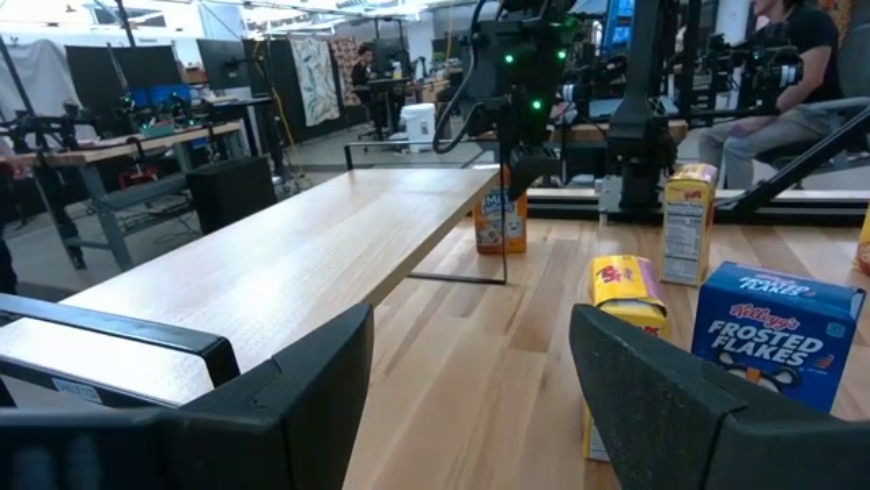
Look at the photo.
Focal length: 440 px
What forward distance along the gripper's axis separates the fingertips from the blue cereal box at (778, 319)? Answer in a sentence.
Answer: The blue cereal box at (778, 319) lies ahead of the gripper tips, along the gripper axis, by 0.123 metres.
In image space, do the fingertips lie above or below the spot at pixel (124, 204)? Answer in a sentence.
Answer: In the camera image, the fingertips are below the spot at pixel (124, 204).
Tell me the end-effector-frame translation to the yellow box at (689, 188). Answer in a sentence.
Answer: The hand-frame displacement from the fingertips to the yellow box at (689, 188) is 0.257 metres right, 0.043 metres down and 0.365 metres forward.
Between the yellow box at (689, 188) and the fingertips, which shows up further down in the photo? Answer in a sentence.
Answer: The fingertips are further down in the photo.
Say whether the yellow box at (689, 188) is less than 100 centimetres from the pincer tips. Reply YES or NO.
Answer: YES
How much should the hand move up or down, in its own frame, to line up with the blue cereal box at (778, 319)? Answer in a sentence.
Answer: The up/down move of the end effector in its own frame that lines it up with the blue cereal box at (778, 319) is 0.066 metres down.
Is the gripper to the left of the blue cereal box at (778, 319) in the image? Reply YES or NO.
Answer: YES
